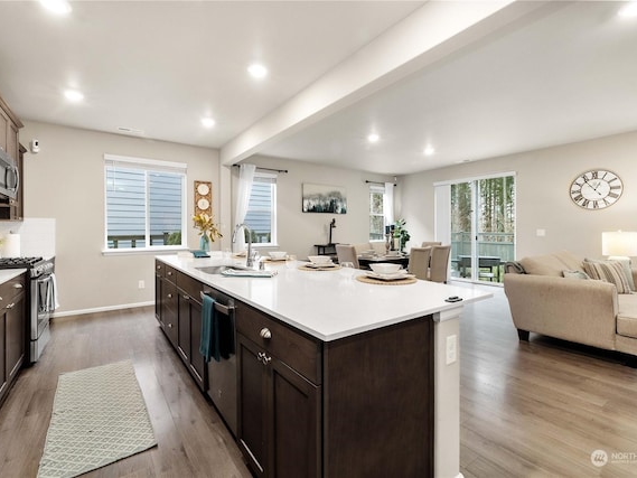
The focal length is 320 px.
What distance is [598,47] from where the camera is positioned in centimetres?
257

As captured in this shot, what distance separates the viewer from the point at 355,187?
7.61 meters

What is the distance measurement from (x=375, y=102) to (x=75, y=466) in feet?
12.7

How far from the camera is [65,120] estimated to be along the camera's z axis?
164 inches

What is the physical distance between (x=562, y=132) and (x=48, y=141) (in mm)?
7246

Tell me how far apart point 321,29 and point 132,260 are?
4.25 metres

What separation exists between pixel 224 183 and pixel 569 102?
16.1ft

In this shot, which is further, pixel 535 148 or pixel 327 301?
pixel 535 148

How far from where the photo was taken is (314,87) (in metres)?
3.19

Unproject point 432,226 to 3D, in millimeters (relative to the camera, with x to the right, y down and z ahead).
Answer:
(2707, -291, 7656)

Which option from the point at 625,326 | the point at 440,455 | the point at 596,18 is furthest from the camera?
the point at 625,326

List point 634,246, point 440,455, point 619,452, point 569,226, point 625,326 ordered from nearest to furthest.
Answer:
point 440,455, point 619,452, point 625,326, point 634,246, point 569,226

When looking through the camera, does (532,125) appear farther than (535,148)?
No

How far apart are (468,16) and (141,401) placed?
320cm

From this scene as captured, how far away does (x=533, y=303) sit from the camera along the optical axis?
330 centimetres

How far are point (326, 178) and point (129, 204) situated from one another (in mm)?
3839

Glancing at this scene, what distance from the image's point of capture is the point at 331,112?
3.12 metres

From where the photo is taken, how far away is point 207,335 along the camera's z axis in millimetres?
1761

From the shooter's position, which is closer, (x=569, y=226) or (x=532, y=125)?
(x=532, y=125)

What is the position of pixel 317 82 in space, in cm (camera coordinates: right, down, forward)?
(-1, -152, 313)

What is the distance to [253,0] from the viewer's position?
2.07 m

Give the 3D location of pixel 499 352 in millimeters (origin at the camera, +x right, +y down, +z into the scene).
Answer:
(1747, 1089, 3116)

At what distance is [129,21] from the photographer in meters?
2.28
